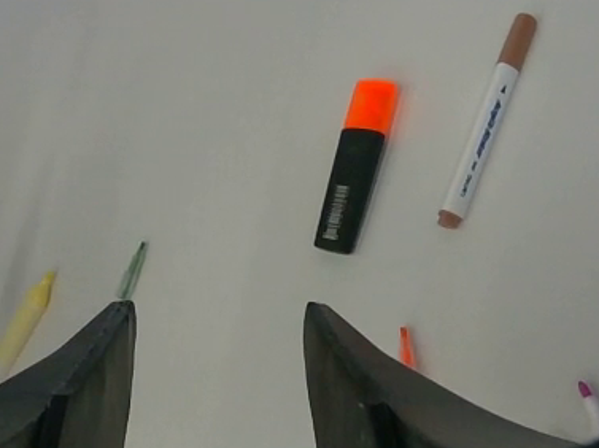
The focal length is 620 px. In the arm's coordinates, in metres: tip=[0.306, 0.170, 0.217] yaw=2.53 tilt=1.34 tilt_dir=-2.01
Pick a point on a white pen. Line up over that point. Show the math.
White pen: pixel (521, 35)
Where the gripper would land: (469, 412)
Offset right in the picture ≈ 0.064 m
Offset up in the picture ≈ 0.188 m
Picture right, in the arm's axes = (cos(yaw), sin(yaw)) = (cos(2.53), sin(2.53)) = (-0.819, 0.574)
Picture up, in the arm's axes = (-sin(yaw), cos(yaw)) = (-0.574, -0.819)
Move = offset right · picture right + offset up · picture up = 0.064 · (-0.819, 0.574) + 0.188 · (-0.574, -0.819) = (-0.160, -0.117) m
Target = tip + move = (0.306, 0.170) + (-0.160, -0.117) = (0.146, 0.053) m
Length of the move = √((-0.160)² + (-0.117)²) = 0.198 m
Lined up before the move (within 0.02 m)? 0.198 ≥ 0.02, so no
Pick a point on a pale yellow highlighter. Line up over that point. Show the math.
Pale yellow highlighter: pixel (34, 305)
Where the gripper would land: (469, 412)
Offset right in the picture ≈ -0.325 m
Offset up in the picture ≈ 0.112 m
Picture right, in the arm's axes = (cos(yaw), sin(yaw)) = (cos(2.53), sin(2.53)) = (-0.819, 0.574)
Picture up, in the arm's axes = (-sin(yaw), cos(yaw)) = (-0.574, -0.819)
Move = offset right · picture right + offset up · picture up = -0.325 · (-0.819, 0.574) + 0.112 · (-0.574, -0.819) = (0.202, -0.278) m
Target = tip + move = (0.306, 0.170) + (0.202, -0.278) = (0.508, -0.108) m
Length of the move = √(0.202² + (-0.278)²) = 0.344 m
Lined up before the move (within 0.02 m)? 0.344 ≥ 0.02, so no
